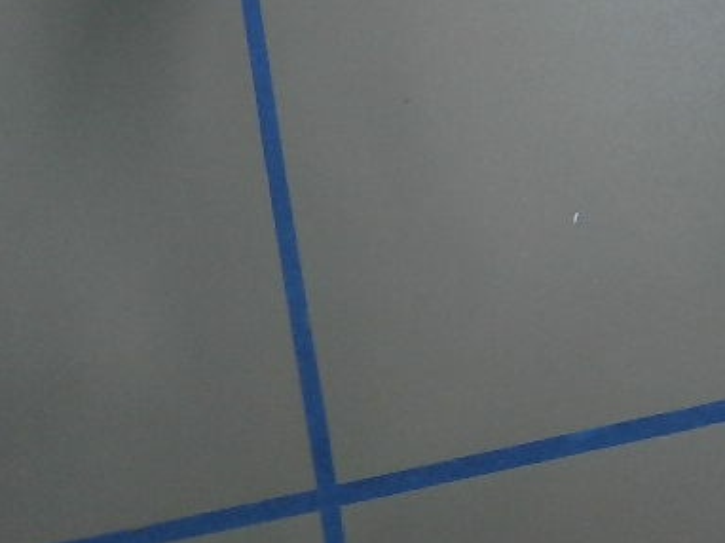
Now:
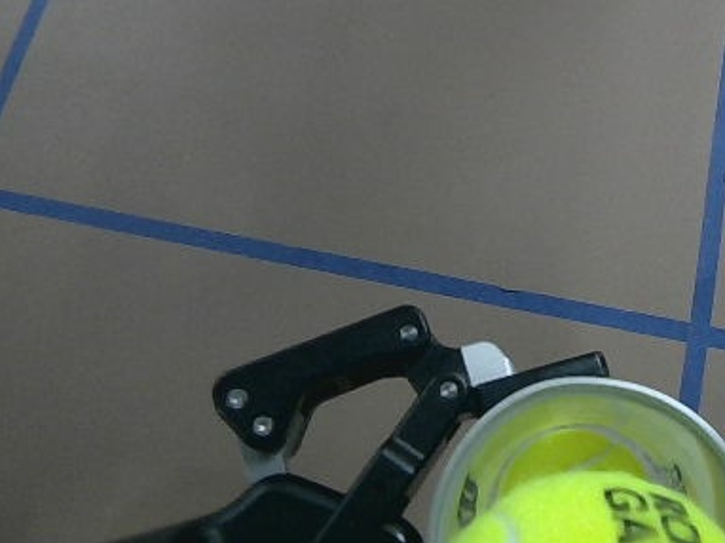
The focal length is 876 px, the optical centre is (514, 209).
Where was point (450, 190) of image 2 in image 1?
[51, 448]
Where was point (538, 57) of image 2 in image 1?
[93, 272]
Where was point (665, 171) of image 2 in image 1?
[252, 340]
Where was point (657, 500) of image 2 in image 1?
out of view
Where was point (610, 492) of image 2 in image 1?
out of view
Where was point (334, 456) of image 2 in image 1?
out of view
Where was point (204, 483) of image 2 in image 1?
out of view
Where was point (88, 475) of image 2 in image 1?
out of view
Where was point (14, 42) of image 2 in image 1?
out of view
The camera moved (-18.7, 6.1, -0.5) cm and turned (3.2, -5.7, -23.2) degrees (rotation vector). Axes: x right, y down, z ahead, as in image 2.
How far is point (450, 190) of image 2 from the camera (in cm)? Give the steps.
Same point in image 1: (51, 448)
Lens distortion: small
With the camera's turn undone = (51, 448) rotated by (-3.2, 5.7, 23.2) degrees = (88, 308)
Shift in x = 88 - 450 = -362 px
Pixels from centre = 88 - 514 = -426 px
Depth = (focal length * move right - pixels from centre * move ahead) / shift = (876 * (-18.7) - (-426) * (-0.5)) / (-362) = (-16381.2 - 213) / (-362) = -16594.2 / (-362) = 45.8 cm
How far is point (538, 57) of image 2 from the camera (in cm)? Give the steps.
Same point in image 1: (93, 272)
Lens distortion: small
With the camera's turn undone = (93, 272) rotated by (-3.2, 5.7, 23.2) degrees = (193, 169)
Shift in x = 193 - 538 = -345 px
Pixels from centre = 193 - 514 = -321 px
Depth = (focal length * move right - pixels from centre * move ahead) / shift = (876 * (-18.7) - (-321) * (-0.5)) / (-345) = (-16381.2 - 160.5) / (-345) = -16541.7 / (-345) = 47.9 cm
